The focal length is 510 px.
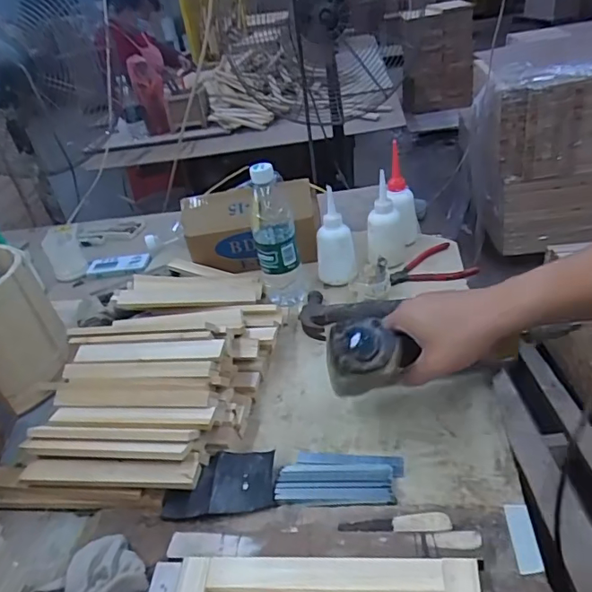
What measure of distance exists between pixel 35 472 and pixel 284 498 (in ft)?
0.915

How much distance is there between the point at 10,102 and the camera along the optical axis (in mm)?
1176

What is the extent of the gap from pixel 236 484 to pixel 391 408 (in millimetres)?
201

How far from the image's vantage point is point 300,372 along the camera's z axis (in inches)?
27.30

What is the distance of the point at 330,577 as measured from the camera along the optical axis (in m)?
0.432

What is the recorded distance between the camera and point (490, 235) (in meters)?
1.973

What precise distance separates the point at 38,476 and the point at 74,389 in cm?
11.1

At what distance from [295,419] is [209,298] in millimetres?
248

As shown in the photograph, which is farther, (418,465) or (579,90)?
(579,90)

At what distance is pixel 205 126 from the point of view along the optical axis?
1.889 m

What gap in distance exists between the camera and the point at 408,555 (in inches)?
17.20

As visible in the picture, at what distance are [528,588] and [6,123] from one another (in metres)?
1.345

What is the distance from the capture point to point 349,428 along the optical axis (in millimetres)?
601

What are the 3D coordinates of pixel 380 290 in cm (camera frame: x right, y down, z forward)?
(12.8, -0.9, 76.9)

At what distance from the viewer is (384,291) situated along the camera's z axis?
769 millimetres

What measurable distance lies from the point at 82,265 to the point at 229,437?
0.642 meters

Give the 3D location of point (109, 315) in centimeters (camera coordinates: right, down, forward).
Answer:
(-30.2, 3.1, 82.8)

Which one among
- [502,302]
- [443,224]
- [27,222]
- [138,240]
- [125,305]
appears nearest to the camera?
[502,302]

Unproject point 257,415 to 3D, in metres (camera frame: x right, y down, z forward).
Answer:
(-0.048, 0.151, 0.643)

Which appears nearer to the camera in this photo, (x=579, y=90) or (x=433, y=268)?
(x=433, y=268)

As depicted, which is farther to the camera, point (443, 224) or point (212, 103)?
point (443, 224)

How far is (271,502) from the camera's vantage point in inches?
20.54

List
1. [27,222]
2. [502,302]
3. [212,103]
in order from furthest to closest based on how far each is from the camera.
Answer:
1. [27,222]
2. [212,103]
3. [502,302]
